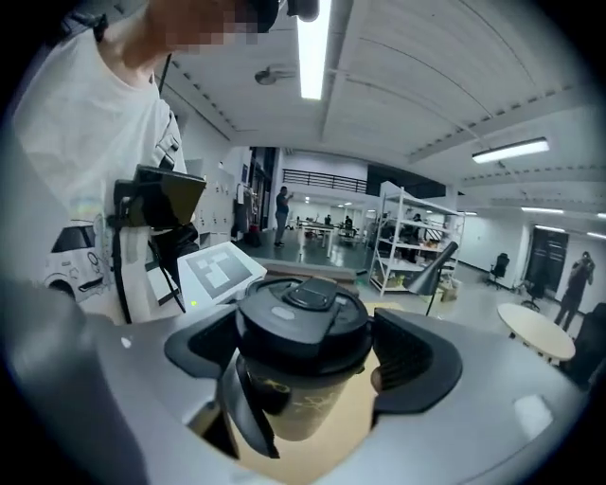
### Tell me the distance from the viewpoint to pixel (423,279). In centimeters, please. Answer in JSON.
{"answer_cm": 47.2}

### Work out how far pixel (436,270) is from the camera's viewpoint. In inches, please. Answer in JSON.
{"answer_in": 18.1}

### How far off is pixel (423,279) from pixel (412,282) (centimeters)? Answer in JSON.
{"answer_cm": 5.0}

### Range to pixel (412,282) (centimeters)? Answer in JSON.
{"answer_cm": 49.0}

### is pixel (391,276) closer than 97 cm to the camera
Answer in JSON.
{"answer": false}

